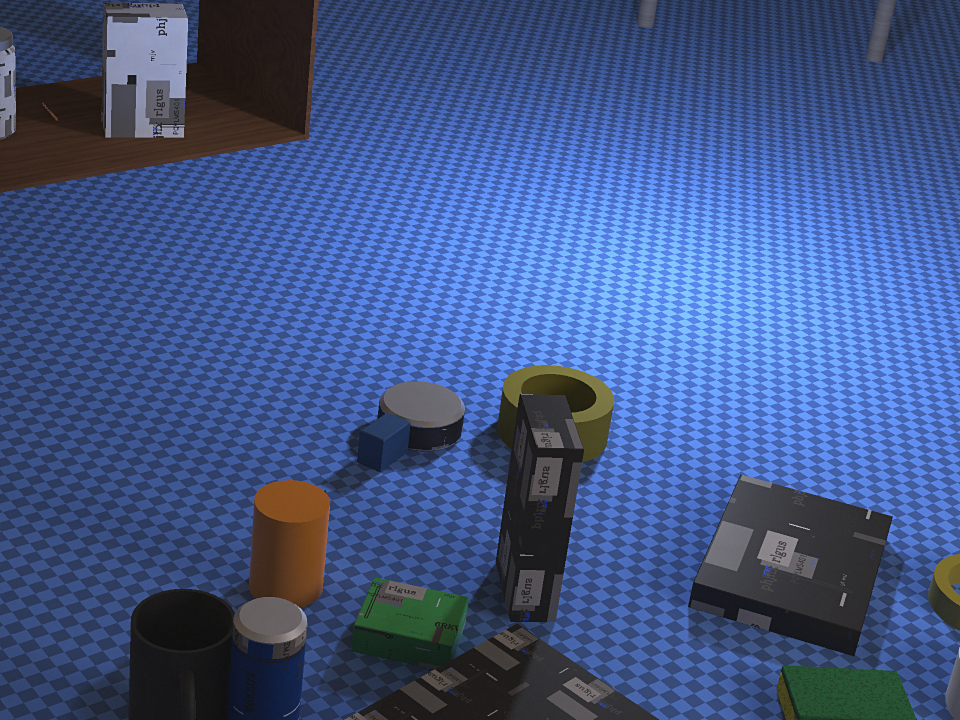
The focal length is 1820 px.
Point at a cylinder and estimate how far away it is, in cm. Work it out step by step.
Location: (289, 542)
Opposite edges: (252, 540), (325, 546)
Span in pixels = √((325 − 252)² + (546 − 540)²) = 73 px
Actual span ≈ 6.1 cm
Distance from the camera = focal length × actual span / span in pixels = 1820 × 6.1 / 73 = 152.1 cm
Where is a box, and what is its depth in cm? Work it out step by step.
Location: (792, 564)
Opposite edges: (711, 541), (873, 586)
Span in pixels = √((873 − 711)² + (586 − 541)²) = 168 px
Actual span ≈ 14.8 cm
Distance from the camera = focal length × actual span / span in pixels = 1820 × 14.8 / 168 = 160.3 cm
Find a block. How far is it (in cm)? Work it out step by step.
Location: (383, 442)
Opposite edges: (380, 471), (386, 413)
Span in pixels = √((386 − 380)² + (471 − 413)²) = 58 px
Actual span ≈ 5.9 cm
Distance from the camera = focal length × actual span / span in pixels = 1820 × 5.9 / 58 = 185.1 cm
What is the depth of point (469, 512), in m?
1.697
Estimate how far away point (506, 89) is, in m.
2.681
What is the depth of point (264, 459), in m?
1.737
